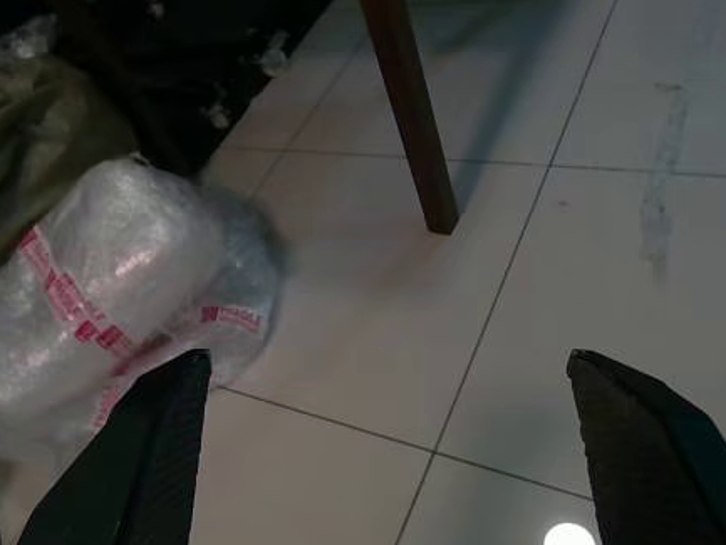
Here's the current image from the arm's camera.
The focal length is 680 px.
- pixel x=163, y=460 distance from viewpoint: 8.1 centimetres
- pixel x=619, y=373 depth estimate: 10.2 centimetres
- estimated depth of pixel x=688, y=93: 115.1 centimetres
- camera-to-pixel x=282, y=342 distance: 106.4 centimetres
